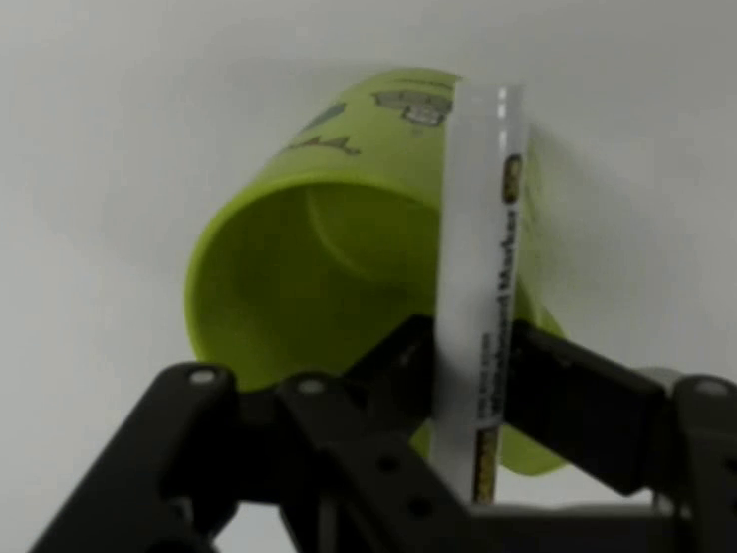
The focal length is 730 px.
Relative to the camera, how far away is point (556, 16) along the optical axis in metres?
0.218

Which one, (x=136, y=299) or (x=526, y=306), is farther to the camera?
(x=136, y=299)

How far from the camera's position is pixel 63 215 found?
293 millimetres

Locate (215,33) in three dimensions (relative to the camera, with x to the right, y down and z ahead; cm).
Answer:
(-5.2, -8.2, 24.3)

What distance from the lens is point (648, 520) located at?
8.8cm

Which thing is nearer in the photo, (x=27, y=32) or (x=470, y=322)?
(x=470, y=322)

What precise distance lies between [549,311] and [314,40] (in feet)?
0.413

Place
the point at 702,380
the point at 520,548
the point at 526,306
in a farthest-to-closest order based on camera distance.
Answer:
1. the point at 526,306
2. the point at 702,380
3. the point at 520,548

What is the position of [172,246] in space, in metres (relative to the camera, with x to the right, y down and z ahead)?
(-0.079, -0.012, 0.289)

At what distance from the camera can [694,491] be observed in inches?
3.63

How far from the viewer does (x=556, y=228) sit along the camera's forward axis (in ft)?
0.823

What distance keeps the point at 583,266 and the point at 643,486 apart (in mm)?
169

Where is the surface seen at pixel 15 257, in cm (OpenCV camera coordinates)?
(-15.3, -0.8, 31.0)

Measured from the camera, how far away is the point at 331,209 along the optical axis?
0.823ft

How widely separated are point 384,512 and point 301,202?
169mm

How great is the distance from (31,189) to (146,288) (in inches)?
2.40

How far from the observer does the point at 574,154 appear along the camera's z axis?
0.237m

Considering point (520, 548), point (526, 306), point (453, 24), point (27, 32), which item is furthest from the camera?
point (27, 32)

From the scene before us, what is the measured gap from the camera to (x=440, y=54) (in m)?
0.231

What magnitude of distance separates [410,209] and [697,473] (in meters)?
0.160

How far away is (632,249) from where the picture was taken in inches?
9.80

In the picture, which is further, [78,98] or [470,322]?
[78,98]

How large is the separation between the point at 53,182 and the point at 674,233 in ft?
0.758
